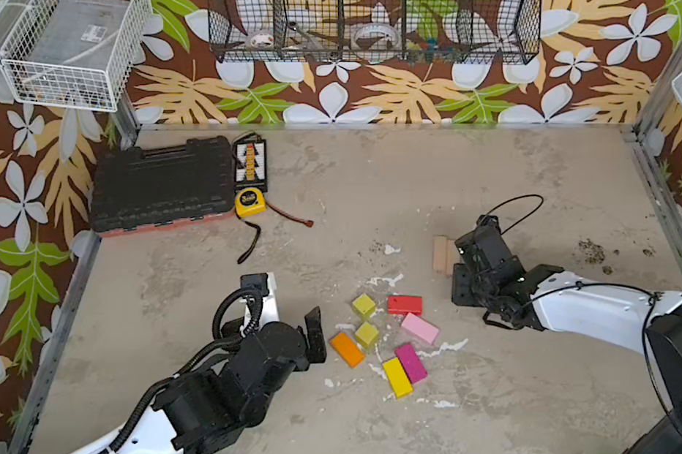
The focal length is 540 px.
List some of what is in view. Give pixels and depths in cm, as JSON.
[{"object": "yellow long block", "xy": [398, 378], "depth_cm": 86.7}, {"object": "pink wood block", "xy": [413, 323], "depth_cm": 92.1}, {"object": "red wood block", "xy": [394, 305], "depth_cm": 94.5}, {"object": "black and red tool case", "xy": [135, 186], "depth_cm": 107.1}, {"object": "black wire basket", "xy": [301, 4], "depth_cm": 100.0}, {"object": "red black cable", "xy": [306, 221], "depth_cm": 106.6}]
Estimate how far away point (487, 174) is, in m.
1.15
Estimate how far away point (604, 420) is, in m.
0.83
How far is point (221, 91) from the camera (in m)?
1.19
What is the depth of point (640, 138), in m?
1.26
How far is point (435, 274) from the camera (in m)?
0.99
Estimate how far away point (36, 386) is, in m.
0.91
